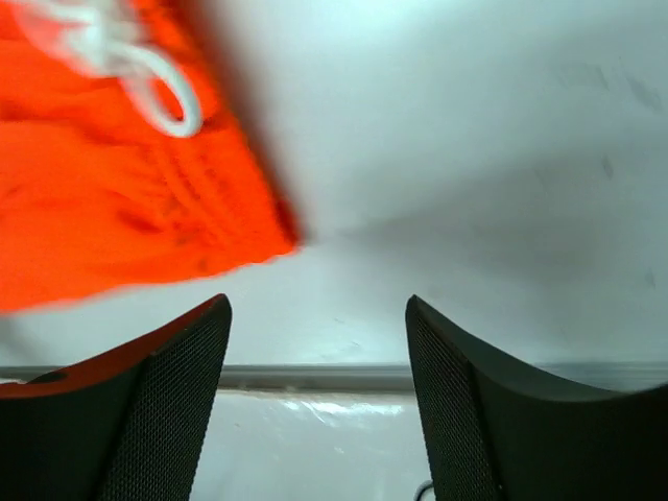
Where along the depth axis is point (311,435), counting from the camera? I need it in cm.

35.1 centimeters

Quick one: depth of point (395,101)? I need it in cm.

15.7 centimeters

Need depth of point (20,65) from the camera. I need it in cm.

18.4 centimeters

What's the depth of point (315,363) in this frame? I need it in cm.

29.1 centimeters

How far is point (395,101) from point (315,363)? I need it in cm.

19.5 centimeters

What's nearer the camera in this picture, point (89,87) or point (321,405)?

point (89,87)

